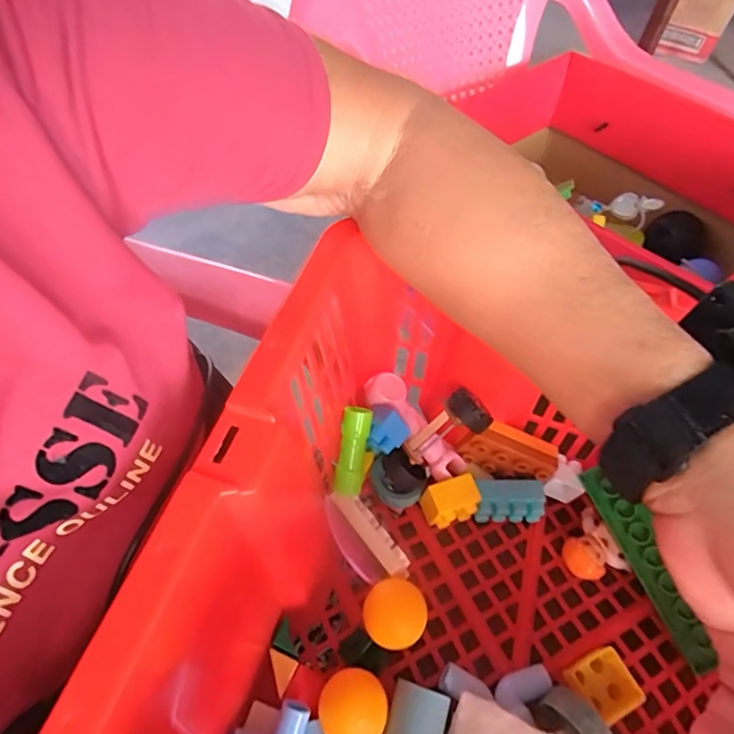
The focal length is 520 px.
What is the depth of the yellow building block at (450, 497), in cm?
35.2
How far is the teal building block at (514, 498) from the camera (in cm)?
35.8
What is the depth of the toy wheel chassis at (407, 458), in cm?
34.7
